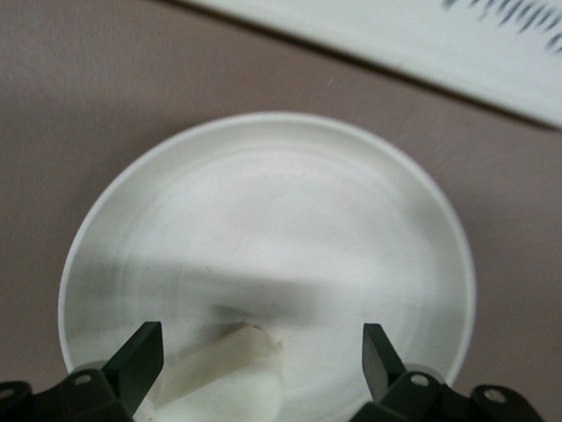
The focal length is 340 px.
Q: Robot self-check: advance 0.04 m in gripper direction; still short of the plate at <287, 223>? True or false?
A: false
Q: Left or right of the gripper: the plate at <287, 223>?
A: right
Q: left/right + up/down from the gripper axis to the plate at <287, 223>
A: right 0.012 m, up 0.056 m
